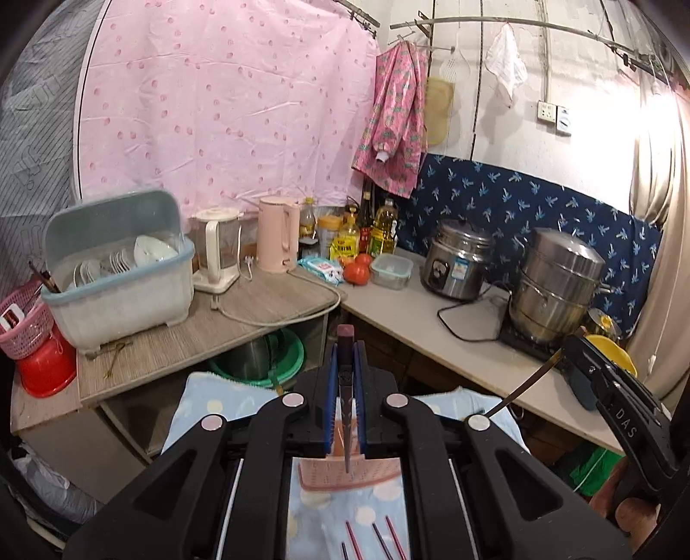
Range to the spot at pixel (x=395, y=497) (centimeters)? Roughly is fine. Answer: That's 33 cm.
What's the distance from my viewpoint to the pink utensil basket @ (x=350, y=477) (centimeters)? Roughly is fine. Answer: About 32 cm from the camera.
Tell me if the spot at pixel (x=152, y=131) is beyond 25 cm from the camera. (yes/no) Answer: yes
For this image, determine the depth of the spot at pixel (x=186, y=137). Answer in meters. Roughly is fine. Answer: Maybe 0.58 m.
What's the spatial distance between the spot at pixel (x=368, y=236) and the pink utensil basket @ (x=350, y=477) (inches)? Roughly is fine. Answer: It comes to 38 in.
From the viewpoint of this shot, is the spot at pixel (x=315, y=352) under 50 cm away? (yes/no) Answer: no
